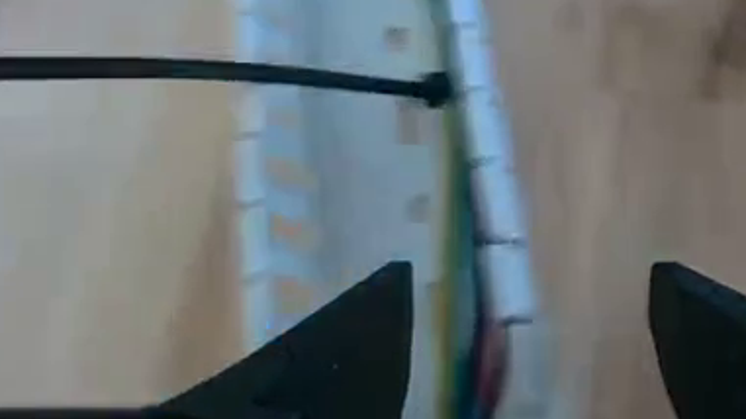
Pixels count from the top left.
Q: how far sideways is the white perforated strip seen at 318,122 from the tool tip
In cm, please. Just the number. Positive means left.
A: 4.4
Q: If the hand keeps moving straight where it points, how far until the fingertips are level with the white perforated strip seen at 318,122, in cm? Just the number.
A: 5.1
